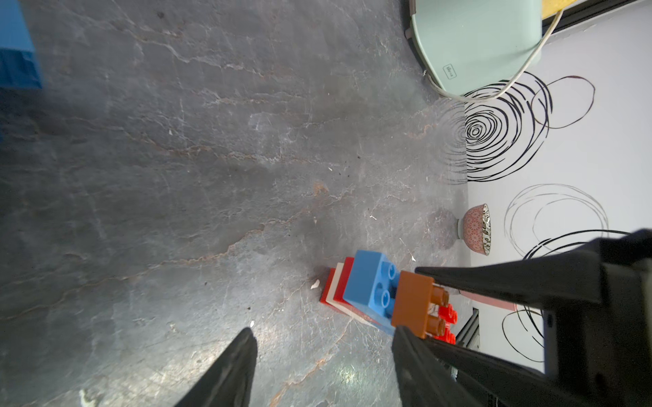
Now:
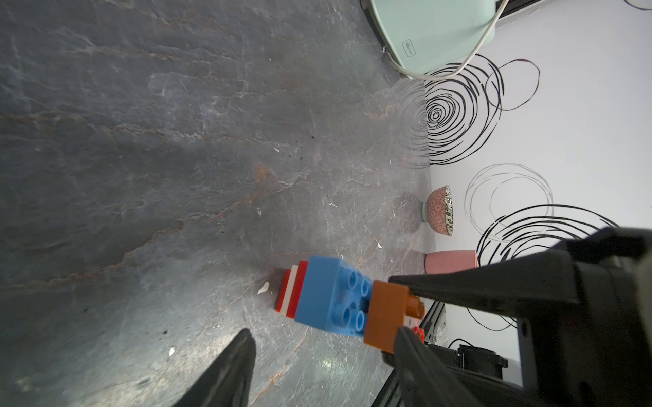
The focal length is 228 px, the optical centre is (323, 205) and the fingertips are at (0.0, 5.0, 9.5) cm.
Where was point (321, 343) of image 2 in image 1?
[358, 341]
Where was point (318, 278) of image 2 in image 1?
[363, 268]
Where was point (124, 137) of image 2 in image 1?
[232, 161]
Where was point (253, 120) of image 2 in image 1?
[314, 145]
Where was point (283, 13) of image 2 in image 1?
[340, 54]
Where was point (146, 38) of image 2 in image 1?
[249, 89]
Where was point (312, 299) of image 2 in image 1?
[357, 285]
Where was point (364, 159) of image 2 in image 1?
[402, 176]
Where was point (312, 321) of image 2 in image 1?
[358, 301]
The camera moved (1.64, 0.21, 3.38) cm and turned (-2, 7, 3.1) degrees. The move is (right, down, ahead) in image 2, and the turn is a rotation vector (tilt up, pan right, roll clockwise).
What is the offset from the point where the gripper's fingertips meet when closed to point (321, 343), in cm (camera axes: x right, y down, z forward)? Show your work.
Same point in image 1: (358, 341)
Lens distortion: small
Without the rotation = (358, 341) rotated by (2, -7, -3.1) degrees = (336, 328)
Disparity in x = 336 - 321 = 15 px
Pixels from centre = 336 - 323 = 13 px
Depth = (focal length * move right - pixels from centre * move ahead) / disparity = (228 * 1.64 - 13 * 3.38) / 15 = (373.92 - 43.94) / 15 = 329.98 / 15 = 22.0 cm
Right of the camera: about -0.1 cm
Down from the camera: about 12.5 cm
Offset = (right, down, depth) - fingertips = (-0.1, 12.5, 22.0) - (0.0, 5.0, 9.5) = (-0.1, 7.5, 12.5) cm
Between the fingers? no
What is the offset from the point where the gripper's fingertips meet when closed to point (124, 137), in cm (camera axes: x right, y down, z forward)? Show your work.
Same point in image 1: (232, 161)
Lens distortion: small
Without the rotation = (232, 161) rotated by (2, -7, -3.1) degrees = (194, 156)
Disparity in x = 194 - 124 = 70 px
Pixels from centre = 194 - 323 = -129 px
Depth = (focal length * move right - pixels from centre * move ahead) / disparity = (228 * 1.64 - (-129) * 3.38) / 70 = (373.92 - (-436.02)) / 70 = 809.94 / 70 = 11.6 cm
Right of the camera: about -10.1 cm
Down from the camera: about -3.3 cm
Offset = (right, down, depth) - fingertips = (-10.1, -3.3, 11.6) - (0.0, 5.0, 9.5) = (-10.1, -8.3, 2.1) cm
Between the fingers? no
